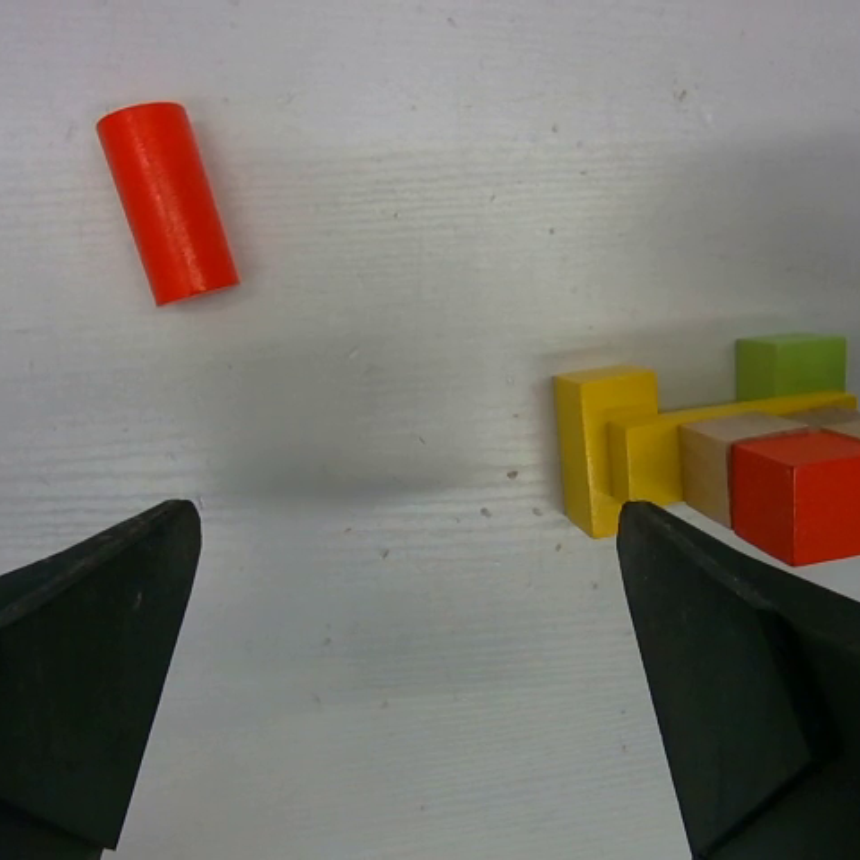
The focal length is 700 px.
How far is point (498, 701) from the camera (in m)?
0.253
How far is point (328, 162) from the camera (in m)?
0.210
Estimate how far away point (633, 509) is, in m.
0.142
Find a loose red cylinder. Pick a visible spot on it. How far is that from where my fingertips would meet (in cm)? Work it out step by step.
Where the fingertips would meet: pixel (401, 551), depth ≈ 14.8 cm
Loose red cylinder: pixel (169, 201), depth ≈ 18.7 cm
Ahead = object depth − fingertip depth = 18.7 − 14.8 = 3.9 cm
Right of the fingertips ≈ -6.5 cm
Down from the fingertips ≈ -8.7 cm
Total distance = √(ahead² + right² + down²) = √(3.9² + (-6.5)² + (-8.7)²) = 11.5 cm
